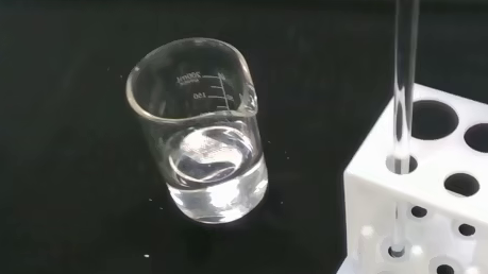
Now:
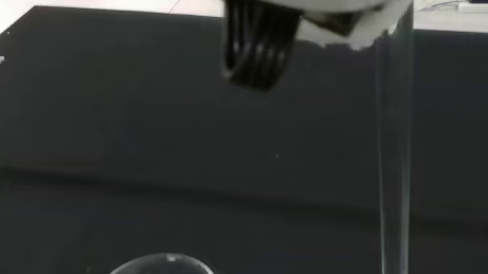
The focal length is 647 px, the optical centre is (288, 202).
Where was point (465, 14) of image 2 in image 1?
out of view
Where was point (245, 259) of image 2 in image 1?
[269, 57]
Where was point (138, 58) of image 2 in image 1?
out of view
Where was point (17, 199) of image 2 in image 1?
[41, 15]
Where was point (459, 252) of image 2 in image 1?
[482, 34]
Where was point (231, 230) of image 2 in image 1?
[253, 32]
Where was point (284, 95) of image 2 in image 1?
out of view
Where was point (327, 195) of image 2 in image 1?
out of view
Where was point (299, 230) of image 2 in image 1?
[320, 27]
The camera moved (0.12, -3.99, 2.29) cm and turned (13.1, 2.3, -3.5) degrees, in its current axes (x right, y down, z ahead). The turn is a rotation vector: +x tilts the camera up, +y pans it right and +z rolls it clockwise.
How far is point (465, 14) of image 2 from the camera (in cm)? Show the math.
Same point in image 1: out of view, so can't triangulate
Depth by eye ≈ 242.1 cm
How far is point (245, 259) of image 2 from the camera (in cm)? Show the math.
Same point in image 1: (269, 57)
Lens distortion: small
Corrected for the turn = (269, 57) rotated by (-13.1, -2.3, 3.5) degrees = (248, 205)
Disparity in y = 205 - 259 = -54 px
Pixels from centre = 205 - 202 = 3 px
Depth = (focal length * move down - pixels from centre * move ahead) / disparity = (647 * (-3.99) - 3 * 2.29) / (-54) = (-2581.53 - 6.87) / (-54) = -2588.4 / (-54) = 47.9 cm
